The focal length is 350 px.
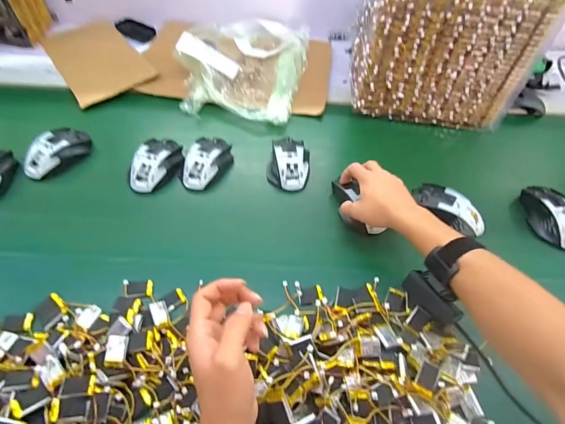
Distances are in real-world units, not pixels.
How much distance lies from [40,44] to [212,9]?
443mm

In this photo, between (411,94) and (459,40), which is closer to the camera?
(459,40)

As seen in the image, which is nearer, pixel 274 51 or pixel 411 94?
pixel 411 94

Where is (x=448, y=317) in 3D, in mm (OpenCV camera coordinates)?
(191, 120, 415)

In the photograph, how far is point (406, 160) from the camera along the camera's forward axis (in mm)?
751

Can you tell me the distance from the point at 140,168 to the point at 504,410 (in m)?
0.597

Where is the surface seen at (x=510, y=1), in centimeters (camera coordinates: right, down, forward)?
(36.2, -33.5, 53.8)

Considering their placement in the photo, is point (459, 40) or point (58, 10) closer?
point (459, 40)

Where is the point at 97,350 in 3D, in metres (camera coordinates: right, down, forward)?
(-0.211, 0.155, 0.403)

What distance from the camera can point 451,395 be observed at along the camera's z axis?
40.2cm

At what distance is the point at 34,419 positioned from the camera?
14.60 inches

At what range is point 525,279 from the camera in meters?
0.336

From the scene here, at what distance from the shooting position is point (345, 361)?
15.78 inches

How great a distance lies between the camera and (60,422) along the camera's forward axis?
359 mm

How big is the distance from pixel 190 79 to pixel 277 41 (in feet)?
0.932

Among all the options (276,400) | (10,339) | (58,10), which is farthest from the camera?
(58,10)

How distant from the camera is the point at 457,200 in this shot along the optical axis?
1.835 feet

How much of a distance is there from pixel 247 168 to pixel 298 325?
1.031 ft

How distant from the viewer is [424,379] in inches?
16.68

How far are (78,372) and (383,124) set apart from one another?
0.668 meters

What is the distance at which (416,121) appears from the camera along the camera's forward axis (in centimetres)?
72.4

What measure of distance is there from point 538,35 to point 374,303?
1.770ft

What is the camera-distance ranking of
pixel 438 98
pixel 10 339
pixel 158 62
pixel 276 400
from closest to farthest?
pixel 276 400, pixel 10 339, pixel 438 98, pixel 158 62
